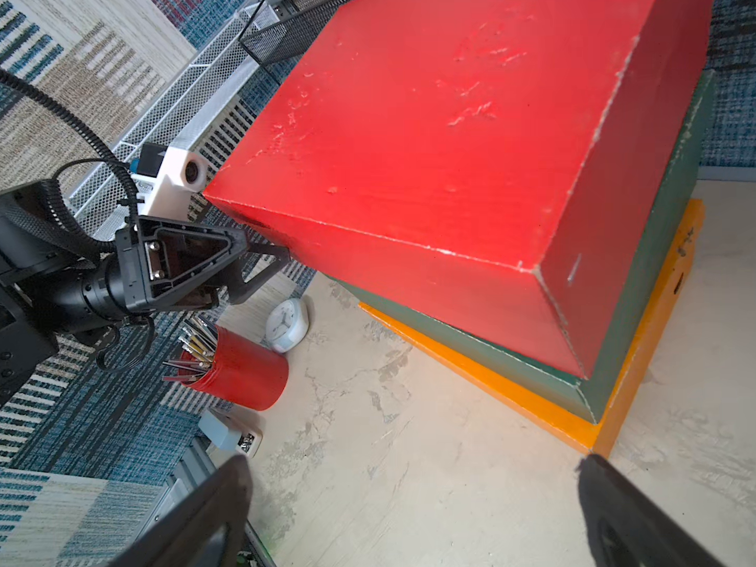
Query: Should an alarm that triggers when the green shoebox at (583, 396) is right of the gripper in the camera view stay silent?
Result: no
Query: After mirroring the image top-to-bottom, is the green shoebox at (583, 396) on the left or right side?
Result: right
